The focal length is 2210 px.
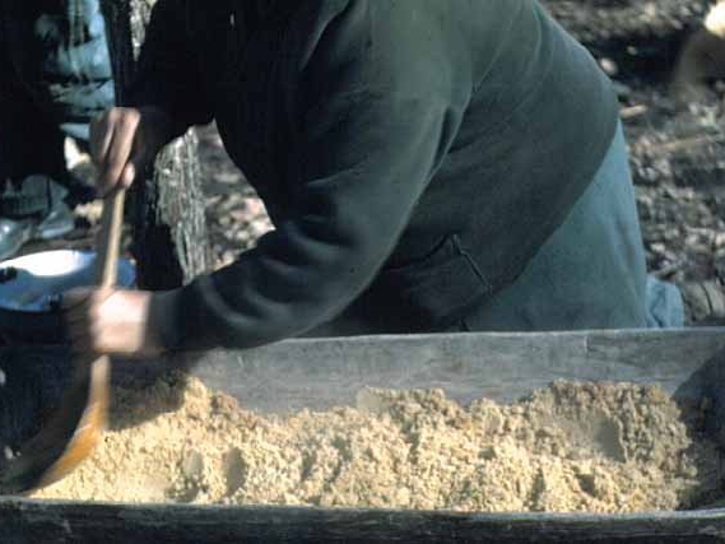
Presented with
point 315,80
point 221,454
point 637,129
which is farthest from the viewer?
point 637,129

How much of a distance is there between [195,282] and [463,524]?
0.71 meters

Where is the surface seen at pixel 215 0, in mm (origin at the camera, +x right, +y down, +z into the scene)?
(-284, -527, 4286)

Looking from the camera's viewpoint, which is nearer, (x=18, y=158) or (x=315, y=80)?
(x=315, y=80)

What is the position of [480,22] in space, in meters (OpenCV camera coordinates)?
(0.21, -0.44, 3.92)

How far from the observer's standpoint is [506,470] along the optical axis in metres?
4.34

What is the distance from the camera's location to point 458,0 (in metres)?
3.80

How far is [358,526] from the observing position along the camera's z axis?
12.0ft

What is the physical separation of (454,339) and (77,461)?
87 centimetres

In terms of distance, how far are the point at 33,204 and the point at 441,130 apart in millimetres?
5717

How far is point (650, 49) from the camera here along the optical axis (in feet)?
41.7

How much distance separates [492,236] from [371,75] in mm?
1095

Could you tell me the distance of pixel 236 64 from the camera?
426 cm

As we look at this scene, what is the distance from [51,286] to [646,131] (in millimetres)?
4602

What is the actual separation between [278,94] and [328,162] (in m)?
0.38

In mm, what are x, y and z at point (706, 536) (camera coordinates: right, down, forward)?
(556, 428, 3567)

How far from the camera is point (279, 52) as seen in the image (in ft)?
12.8

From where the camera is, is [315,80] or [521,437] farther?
[521,437]

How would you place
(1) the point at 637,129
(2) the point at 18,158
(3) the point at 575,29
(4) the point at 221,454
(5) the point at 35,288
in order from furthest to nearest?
(3) the point at 575,29 → (1) the point at 637,129 → (2) the point at 18,158 → (5) the point at 35,288 → (4) the point at 221,454

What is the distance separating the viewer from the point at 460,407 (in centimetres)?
485

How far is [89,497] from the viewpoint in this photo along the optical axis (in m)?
4.54

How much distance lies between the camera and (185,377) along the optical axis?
4.91 meters

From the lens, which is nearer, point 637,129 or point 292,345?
point 292,345
